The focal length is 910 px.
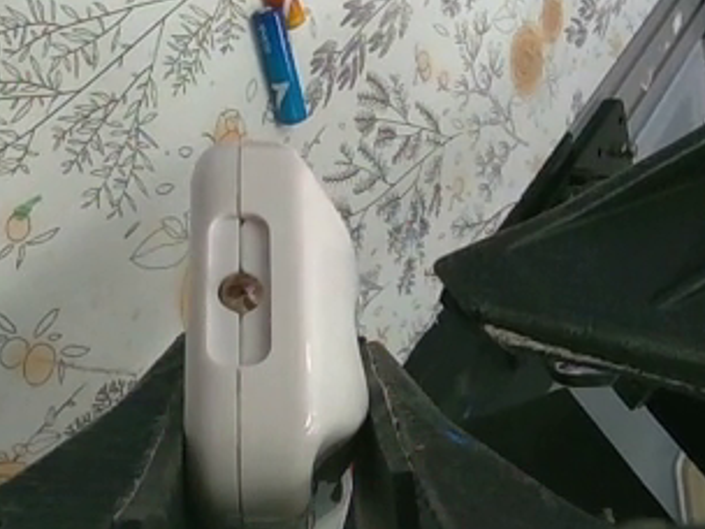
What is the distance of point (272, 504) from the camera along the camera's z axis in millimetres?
105

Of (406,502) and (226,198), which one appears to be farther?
(226,198)

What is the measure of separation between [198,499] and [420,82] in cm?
33.5

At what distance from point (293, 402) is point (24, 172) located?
0.18m

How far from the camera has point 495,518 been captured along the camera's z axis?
78mm

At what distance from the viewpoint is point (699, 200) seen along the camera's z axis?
0.17 meters

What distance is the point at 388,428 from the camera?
10.4 cm

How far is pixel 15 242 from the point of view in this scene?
0.26m

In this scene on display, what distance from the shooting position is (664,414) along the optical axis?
0.24m

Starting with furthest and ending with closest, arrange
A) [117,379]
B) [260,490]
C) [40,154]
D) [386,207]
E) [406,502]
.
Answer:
[386,207] > [117,379] > [40,154] > [260,490] > [406,502]

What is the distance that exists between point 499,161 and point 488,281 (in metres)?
0.35

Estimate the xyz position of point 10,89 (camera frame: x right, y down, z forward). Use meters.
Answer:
(-0.096, -0.049, 0.248)

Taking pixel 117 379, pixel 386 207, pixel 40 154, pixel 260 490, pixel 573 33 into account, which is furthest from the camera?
pixel 573 33

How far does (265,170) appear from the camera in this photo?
110mm

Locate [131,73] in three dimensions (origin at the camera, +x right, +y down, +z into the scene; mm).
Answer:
(-70, -60, 282)

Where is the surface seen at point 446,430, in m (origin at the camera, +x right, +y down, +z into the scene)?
(0.010, 0.018, 0.103)

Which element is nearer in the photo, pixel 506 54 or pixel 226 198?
pixel 226 198

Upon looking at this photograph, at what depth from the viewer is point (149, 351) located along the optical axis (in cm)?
30.1

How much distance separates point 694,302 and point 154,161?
0.616 feet

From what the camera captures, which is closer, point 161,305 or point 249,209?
point 249,209

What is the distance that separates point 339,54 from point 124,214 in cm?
12.7

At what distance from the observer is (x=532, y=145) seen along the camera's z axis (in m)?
0.52

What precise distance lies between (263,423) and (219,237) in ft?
0.07
